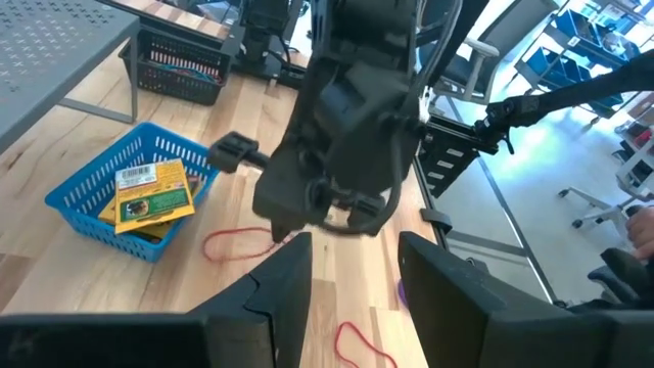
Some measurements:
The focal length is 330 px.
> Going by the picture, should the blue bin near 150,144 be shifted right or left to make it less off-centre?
Right
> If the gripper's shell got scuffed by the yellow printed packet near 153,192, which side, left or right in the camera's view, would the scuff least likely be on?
Right
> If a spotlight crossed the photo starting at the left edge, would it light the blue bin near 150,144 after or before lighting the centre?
Before
